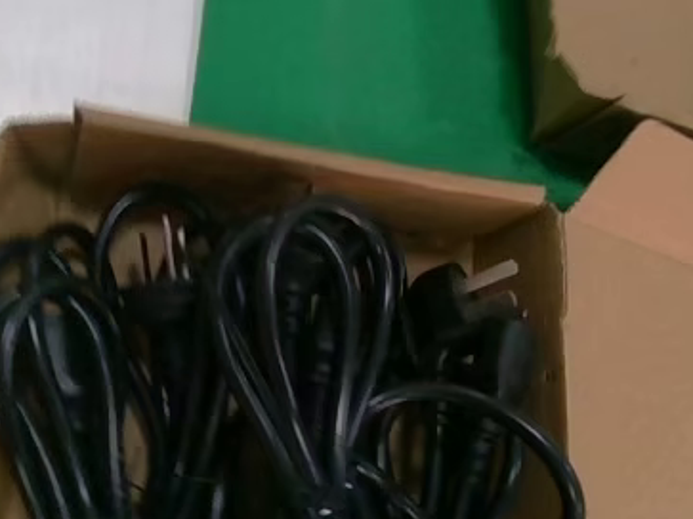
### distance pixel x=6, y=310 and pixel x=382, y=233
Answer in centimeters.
About 12.4 cm.

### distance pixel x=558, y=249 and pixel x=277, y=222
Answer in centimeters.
About 12.0 cm.

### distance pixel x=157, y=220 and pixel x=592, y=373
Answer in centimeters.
About 17.4 cm.

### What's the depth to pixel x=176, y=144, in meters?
About 0.242 m.

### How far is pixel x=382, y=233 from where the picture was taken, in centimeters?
About 25.4 cm.

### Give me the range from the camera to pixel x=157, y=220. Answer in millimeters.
About 278 mm.

